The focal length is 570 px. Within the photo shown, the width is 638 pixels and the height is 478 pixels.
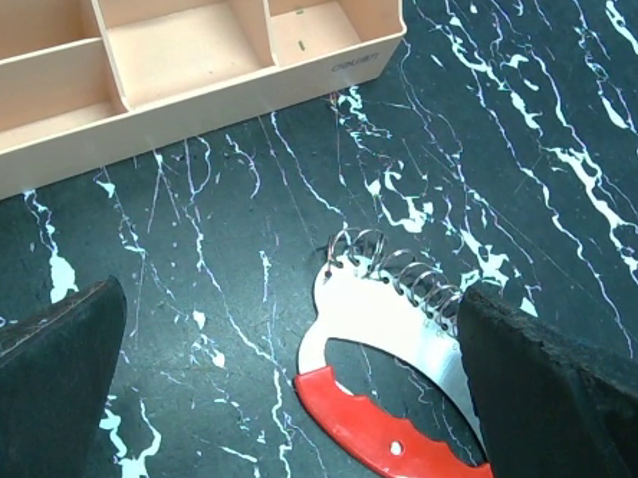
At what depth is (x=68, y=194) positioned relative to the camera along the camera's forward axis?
279 millimetres

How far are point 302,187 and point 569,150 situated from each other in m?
0.19

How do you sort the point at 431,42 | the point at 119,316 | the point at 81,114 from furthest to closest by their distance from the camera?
1. the point at 431,42
2. the point at 81,114
3. the point at 119,316

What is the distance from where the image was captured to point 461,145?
35.3 centimetres

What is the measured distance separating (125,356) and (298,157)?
14.2cm

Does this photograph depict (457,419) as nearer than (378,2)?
Yes

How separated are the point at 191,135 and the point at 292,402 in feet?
0.49

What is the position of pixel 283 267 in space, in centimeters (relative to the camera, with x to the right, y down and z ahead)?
(-1.9, 1.5, 29.6)

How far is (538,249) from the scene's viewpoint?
0.34 meters

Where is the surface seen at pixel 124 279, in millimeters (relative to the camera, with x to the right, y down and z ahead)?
(-96, 20, 273)

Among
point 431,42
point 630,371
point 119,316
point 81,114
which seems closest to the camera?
point 630,371

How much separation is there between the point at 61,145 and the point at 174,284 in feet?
0.28

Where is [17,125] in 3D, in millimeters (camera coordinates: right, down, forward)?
(-149, -56, 269)

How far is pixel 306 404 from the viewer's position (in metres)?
0.27

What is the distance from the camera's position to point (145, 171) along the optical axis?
0.29m

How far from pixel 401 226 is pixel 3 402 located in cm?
25.8

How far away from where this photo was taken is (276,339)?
283mm

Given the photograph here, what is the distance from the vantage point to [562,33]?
1.344 ft

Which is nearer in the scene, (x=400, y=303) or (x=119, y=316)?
(x=119, y=316)

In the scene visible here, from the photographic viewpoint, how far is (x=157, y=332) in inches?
10.60

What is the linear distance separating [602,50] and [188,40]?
0.30 metres

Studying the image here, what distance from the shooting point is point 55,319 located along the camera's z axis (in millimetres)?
108

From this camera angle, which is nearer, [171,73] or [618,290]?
[171,73]
